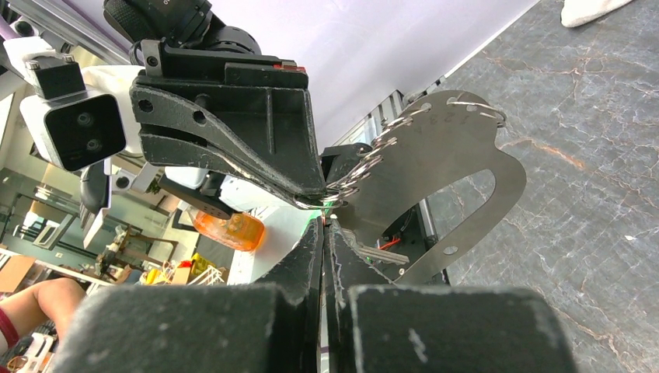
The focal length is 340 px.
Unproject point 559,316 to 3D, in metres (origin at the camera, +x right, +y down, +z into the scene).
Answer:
(0.192, 0.107, 0.276)

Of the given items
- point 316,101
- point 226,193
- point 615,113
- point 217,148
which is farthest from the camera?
point 316,101

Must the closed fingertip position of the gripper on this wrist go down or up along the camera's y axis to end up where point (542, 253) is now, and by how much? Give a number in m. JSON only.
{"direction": "down", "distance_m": 0.045}

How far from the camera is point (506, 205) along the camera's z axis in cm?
16.6

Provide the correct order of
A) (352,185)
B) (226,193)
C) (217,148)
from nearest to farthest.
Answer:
(352,185) < (217,148) < (226,193)

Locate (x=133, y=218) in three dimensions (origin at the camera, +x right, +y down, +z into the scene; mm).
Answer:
(-2694, 430, 4624)

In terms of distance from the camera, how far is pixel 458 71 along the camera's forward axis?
0.547 metres

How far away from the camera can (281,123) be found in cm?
20.1

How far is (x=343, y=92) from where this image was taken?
686mm

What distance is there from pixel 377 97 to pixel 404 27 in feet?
0.469

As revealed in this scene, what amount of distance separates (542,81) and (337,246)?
0.423 meters

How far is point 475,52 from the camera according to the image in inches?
21.59

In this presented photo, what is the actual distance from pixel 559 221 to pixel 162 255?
4.782m

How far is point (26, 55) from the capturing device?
180 mm

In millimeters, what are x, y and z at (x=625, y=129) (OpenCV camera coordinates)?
(275, -54, 308)

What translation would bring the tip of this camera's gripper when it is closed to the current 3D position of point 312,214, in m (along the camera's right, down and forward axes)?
(-0.030, 0.038, 0.533)

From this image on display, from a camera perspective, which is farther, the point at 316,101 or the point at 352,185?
the point at 316,101

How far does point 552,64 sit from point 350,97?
36.6 centimetres

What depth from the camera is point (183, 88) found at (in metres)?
0.192

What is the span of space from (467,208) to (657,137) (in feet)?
0.578

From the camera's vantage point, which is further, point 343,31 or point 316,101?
point 316,101

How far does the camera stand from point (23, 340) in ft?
2.719

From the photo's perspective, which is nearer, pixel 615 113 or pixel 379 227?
pixel 379 227

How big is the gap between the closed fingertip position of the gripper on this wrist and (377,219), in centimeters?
3.1

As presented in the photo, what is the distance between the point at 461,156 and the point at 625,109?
11.20 inches

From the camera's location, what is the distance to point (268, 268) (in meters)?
0.717

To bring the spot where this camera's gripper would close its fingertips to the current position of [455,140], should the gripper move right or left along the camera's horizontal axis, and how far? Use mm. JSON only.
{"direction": "right", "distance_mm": 57}
